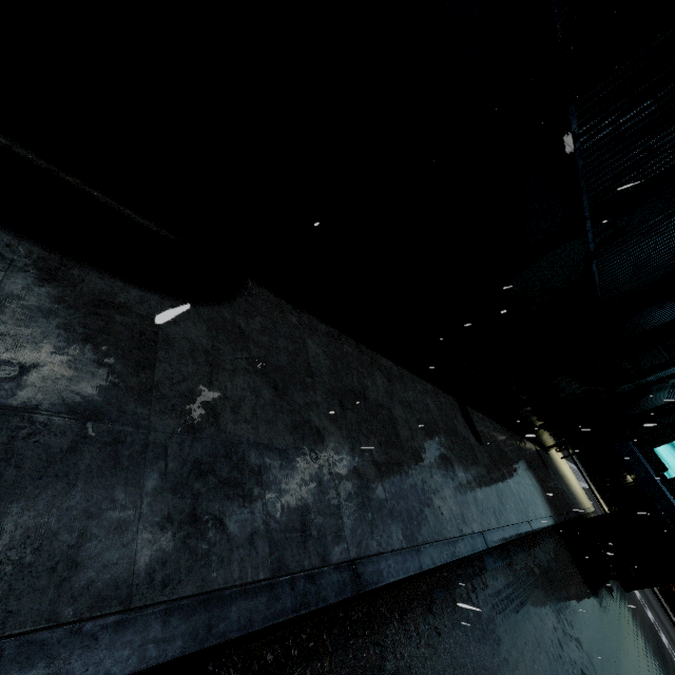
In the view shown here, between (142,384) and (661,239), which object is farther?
(661,239)

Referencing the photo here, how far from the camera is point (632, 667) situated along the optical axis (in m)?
13.2

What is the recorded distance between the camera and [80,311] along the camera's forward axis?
3.03 m

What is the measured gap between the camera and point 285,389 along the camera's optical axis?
475cm

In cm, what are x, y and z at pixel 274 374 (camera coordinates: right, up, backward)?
(-88, -53, -473)

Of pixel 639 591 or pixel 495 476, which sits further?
pixel 639 591

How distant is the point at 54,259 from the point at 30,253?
171 millimetres

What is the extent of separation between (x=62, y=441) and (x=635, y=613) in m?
31.7

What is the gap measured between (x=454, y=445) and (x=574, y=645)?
647 cm

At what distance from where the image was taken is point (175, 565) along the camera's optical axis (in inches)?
102

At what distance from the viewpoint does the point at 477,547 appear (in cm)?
696

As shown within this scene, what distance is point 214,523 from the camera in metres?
2.99

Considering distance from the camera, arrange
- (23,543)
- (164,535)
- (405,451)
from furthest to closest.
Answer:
(405,451)
(164,535)
(23,543)

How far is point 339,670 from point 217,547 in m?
2.02

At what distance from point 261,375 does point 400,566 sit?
10.7 ft

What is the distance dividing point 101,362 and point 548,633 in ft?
37.9

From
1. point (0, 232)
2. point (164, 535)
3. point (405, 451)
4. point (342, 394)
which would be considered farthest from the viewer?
point (405, 451)

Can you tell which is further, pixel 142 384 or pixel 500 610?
pixel 500 610

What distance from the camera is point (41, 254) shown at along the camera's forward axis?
302 centimetres

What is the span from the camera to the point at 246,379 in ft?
13.9

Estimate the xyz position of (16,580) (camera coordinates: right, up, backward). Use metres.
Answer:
(-1.84, -1.39, -1.93)

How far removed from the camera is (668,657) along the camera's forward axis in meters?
21.8

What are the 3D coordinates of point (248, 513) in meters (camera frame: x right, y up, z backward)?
(-0.87, -1.72, -3.30)
